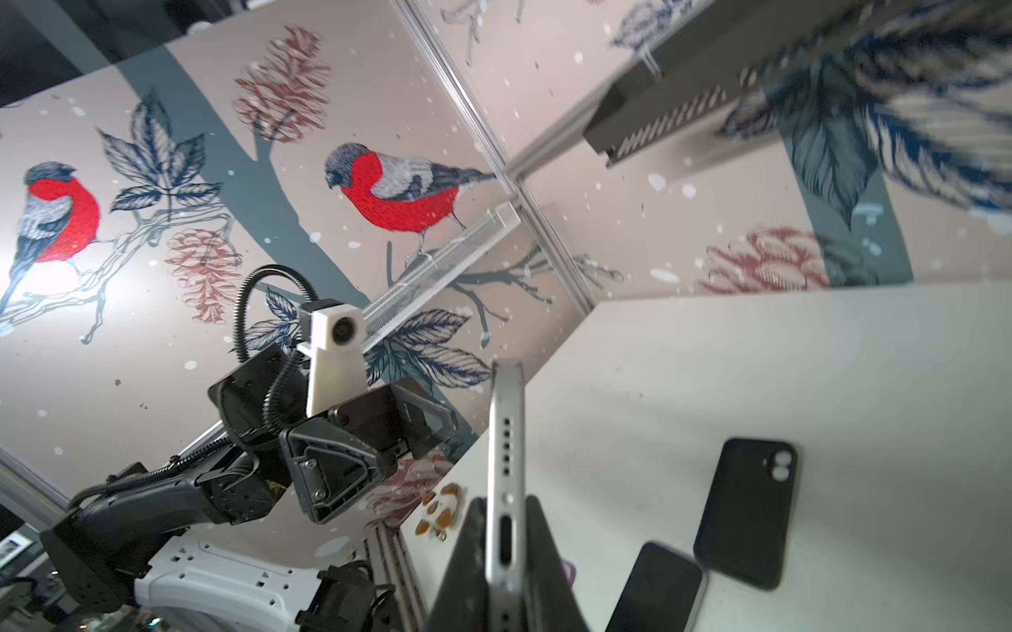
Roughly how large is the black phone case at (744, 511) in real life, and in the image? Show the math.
True size ≈ 14.7 cm
Edges: (734, 577), (756, 440)
Size in the image = sqrt((756 - 734)^2 + (577 - 440)^2) = 139 px
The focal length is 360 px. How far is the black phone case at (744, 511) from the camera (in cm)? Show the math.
Distance = focal length * true size / size in the image = 360 * 14.7 / 139 = 38.1 cm
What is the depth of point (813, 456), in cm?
37.6
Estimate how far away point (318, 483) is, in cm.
24.0
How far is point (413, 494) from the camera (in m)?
0.815
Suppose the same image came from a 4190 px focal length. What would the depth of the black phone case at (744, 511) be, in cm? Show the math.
Distance = focal length * true size / size in the image = 4190 * 14.7 / 139 = 443.1 cm
